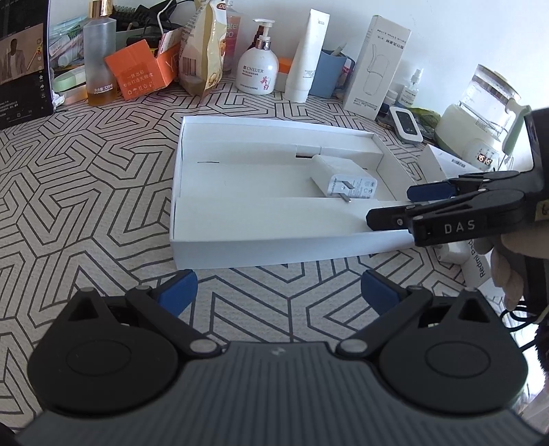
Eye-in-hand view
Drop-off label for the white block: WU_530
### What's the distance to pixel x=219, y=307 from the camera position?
About 171 mm.

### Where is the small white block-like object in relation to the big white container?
Inside it

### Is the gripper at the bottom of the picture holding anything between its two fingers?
No, nothing

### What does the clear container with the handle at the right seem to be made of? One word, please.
Glass

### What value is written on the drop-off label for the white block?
The label's value is WU_530.

